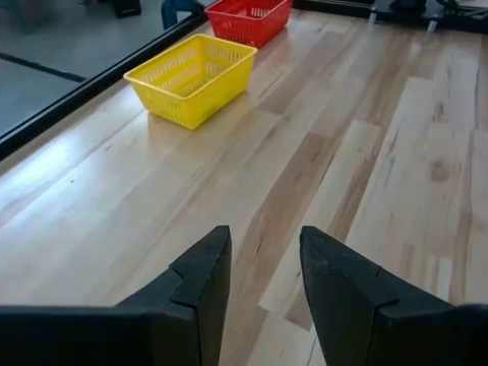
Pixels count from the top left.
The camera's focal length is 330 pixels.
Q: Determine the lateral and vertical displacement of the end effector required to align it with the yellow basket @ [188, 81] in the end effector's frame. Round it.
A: left 9 centimetres, up 3 centimetres
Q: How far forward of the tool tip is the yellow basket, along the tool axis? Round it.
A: 43 centimetres
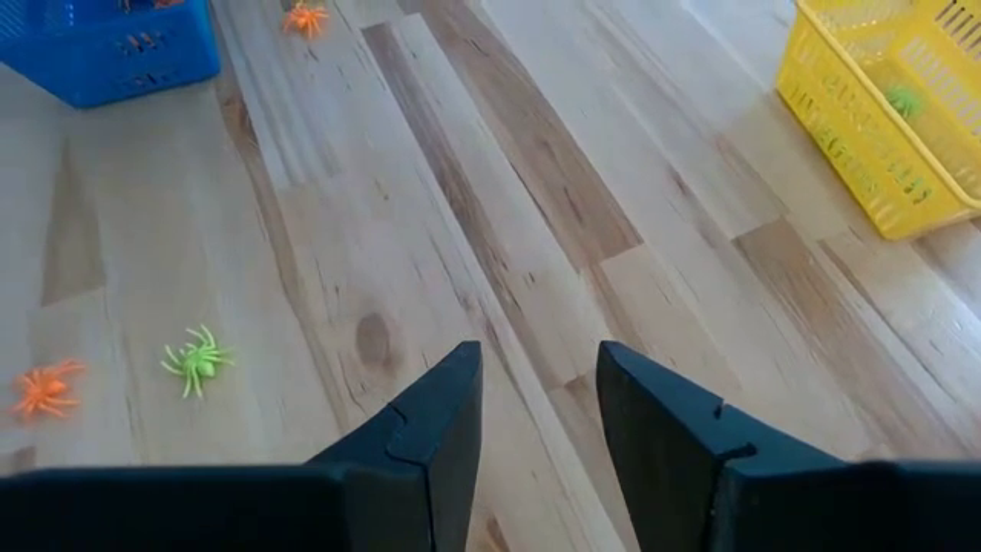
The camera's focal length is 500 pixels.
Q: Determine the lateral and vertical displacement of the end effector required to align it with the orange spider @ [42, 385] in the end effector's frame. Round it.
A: left 23 centimetres, down 8 centimetres
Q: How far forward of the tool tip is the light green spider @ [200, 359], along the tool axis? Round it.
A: 11 centimetres
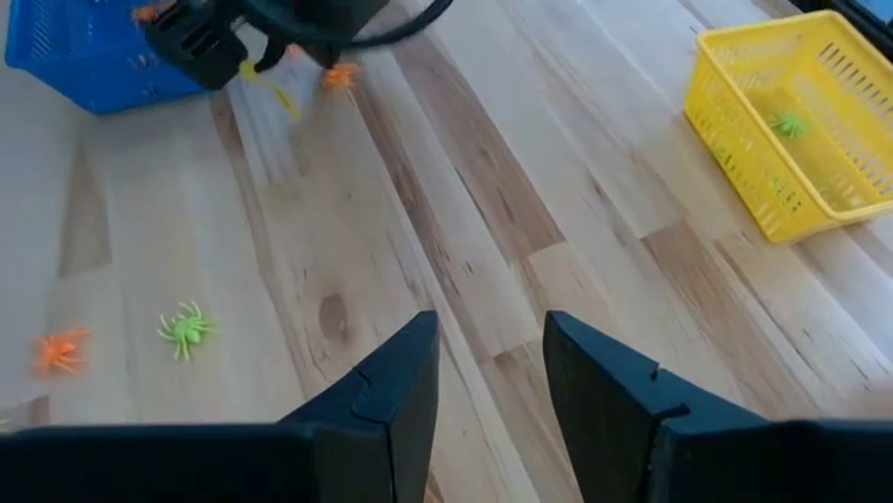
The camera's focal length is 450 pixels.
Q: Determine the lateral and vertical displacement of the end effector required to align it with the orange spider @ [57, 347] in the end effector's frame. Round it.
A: left 24 centimetres, down 8 centimetres
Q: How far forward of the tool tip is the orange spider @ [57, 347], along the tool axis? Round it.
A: 12 centimetres
